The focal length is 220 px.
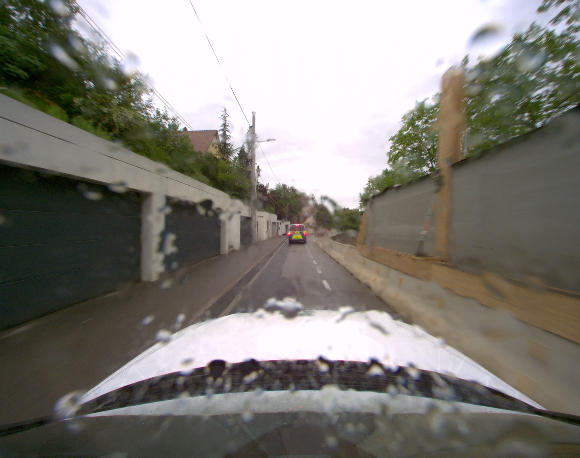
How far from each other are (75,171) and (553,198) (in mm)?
6265

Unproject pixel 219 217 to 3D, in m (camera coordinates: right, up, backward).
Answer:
(-3.79, 0.51, -11.06)

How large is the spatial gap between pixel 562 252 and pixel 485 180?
46.5 inches

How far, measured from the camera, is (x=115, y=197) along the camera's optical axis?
470 centimetres

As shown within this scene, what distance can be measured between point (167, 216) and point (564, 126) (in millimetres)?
7593

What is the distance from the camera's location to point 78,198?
392cm

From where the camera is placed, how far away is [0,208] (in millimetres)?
2785

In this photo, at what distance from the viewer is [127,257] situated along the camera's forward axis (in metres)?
5.10

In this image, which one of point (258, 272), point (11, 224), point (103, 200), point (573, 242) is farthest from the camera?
point (258, 272)

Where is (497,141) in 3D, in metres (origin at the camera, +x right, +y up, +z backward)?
(2.43, 1.01, -2.59)

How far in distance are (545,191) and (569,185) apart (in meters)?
0.19

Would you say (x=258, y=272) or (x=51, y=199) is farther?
(x=258, y=272)

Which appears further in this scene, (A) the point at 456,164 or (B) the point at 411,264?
(B) the point at 411,264

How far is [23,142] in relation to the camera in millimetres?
2889

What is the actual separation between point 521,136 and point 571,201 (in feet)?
2.89

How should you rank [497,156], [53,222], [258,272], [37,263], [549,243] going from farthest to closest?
[258,272], [53,222], [37,263], [497,156], [549,243]

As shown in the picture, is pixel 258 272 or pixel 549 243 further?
pixel 258 272

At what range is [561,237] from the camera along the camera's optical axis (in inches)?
79.5

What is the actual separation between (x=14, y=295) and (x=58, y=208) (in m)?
1.37

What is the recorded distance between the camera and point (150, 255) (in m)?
5.57

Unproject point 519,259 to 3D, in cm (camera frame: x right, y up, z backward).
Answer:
(248, -34, -238)

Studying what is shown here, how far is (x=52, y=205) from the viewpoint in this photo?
349cm

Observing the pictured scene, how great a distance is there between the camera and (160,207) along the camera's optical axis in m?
5.79
